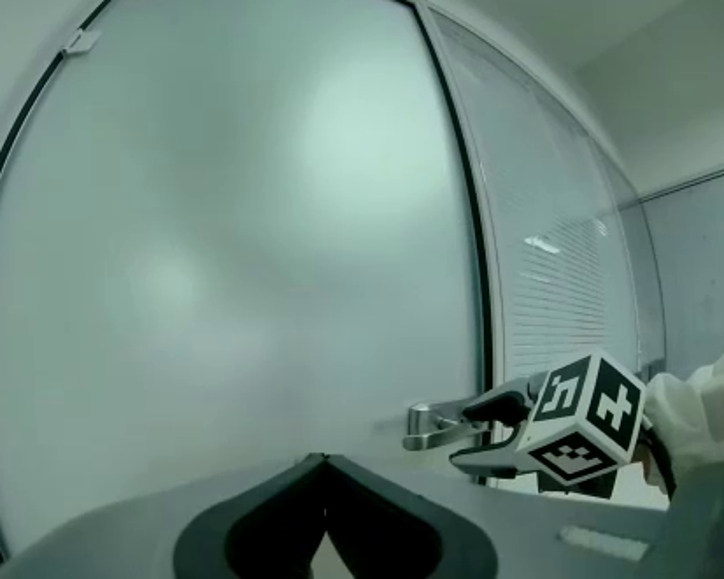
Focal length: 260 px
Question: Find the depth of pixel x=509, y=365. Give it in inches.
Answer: 19.9 inches or so.

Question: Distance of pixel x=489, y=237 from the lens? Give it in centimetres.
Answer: Maybe 54.0 centimetres.

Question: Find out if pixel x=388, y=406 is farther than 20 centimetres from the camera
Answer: Yes

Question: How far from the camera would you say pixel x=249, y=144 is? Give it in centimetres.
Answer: That's 36.9 centimetres.

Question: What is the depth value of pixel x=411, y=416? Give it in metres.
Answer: Its depth is about 0.386 metres.

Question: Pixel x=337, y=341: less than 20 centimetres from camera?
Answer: No

